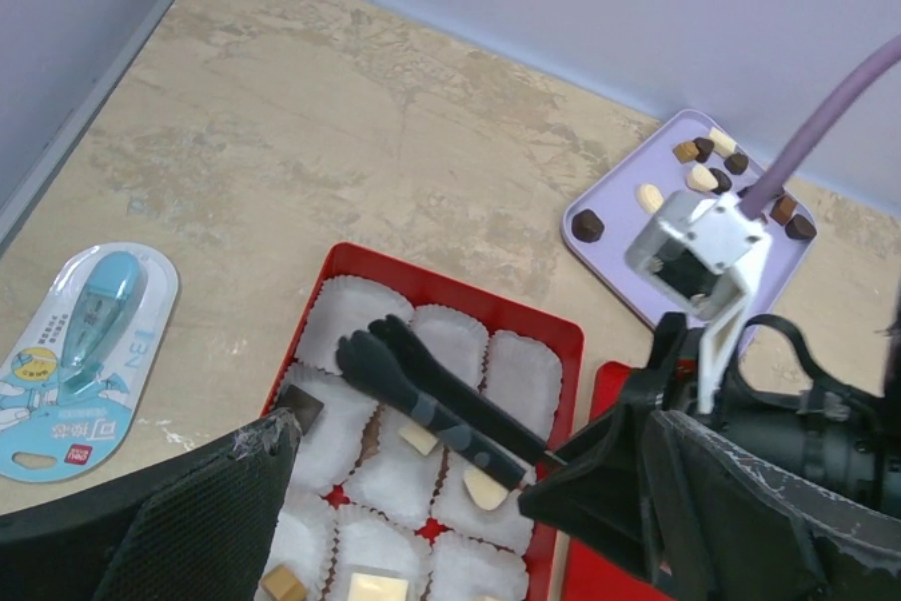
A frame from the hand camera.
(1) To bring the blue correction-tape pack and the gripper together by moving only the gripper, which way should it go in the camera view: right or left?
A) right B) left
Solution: B) left
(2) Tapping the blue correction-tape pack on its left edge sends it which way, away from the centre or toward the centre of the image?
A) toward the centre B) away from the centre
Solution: A) toward the centre
